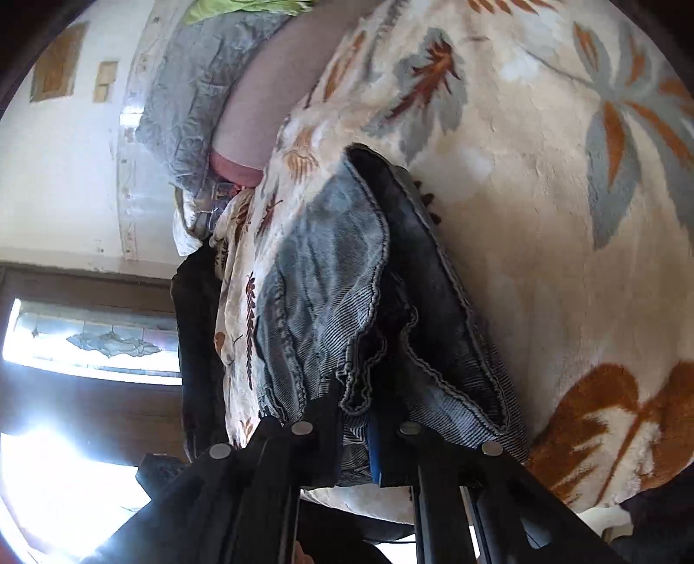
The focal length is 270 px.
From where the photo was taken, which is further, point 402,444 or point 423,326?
point 423,326

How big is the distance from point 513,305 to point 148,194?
4.298ft

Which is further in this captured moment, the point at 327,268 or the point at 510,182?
the point at 327,268

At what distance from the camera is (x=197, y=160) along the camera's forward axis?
22.68 inches

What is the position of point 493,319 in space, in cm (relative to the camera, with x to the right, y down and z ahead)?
(6.9, 0.7, 11.7)

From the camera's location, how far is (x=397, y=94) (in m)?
0.191

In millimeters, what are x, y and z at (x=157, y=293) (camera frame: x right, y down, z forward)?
(-1053, -73, 1170)

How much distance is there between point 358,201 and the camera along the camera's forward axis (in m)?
0.142

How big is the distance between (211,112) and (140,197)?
69.5cm

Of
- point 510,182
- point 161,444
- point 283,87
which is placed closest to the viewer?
point 510,182

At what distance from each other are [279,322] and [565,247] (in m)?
0.182

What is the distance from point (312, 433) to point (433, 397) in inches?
2.06

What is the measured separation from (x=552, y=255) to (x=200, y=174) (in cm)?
83.2

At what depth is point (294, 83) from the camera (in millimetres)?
432

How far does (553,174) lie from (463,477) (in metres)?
0.131

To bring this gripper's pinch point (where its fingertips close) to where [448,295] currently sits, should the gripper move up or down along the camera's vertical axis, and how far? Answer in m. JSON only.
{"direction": "up", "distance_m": 0.042}

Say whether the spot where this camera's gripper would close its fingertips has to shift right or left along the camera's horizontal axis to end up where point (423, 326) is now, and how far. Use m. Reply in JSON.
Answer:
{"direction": "right", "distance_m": 0.032}

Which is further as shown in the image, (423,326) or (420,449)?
(423,326)

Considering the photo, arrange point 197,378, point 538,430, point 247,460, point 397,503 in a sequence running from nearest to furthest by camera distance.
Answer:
point 247,460, point 538,430, point 397,503, point 197,378

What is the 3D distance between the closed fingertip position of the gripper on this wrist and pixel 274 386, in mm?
77

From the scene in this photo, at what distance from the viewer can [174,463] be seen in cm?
20.8

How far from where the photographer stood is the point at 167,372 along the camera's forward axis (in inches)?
41.25

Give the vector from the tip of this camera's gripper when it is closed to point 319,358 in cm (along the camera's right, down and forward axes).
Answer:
(-2.1, -0.5, 2.9)

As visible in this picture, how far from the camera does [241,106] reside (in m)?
0.469

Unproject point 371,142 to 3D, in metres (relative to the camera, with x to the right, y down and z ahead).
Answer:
(0.018, -0.151, 0.212)

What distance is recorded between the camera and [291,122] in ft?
1.482

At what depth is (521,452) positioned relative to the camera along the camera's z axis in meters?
0.084
